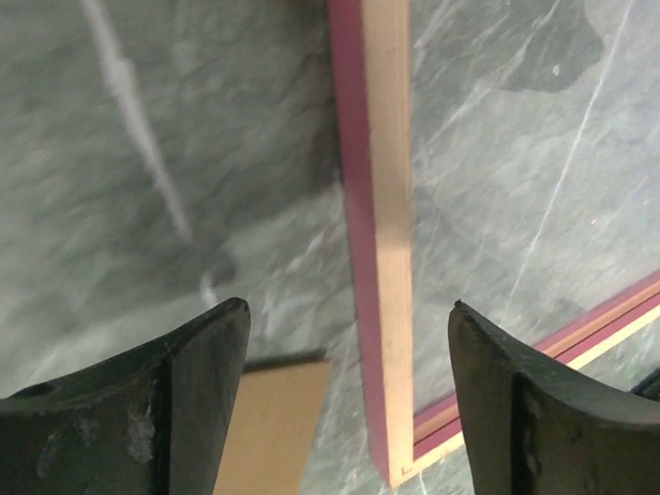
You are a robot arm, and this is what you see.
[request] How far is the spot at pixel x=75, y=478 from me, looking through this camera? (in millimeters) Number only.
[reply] 64
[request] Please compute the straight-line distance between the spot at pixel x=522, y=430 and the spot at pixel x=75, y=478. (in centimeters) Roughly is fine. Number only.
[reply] 7
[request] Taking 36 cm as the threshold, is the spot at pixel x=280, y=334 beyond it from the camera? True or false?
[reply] False.
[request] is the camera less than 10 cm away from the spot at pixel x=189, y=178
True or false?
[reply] False.
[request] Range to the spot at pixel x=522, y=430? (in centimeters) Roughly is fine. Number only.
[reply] 8
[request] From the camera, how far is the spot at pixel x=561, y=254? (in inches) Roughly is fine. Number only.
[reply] 10
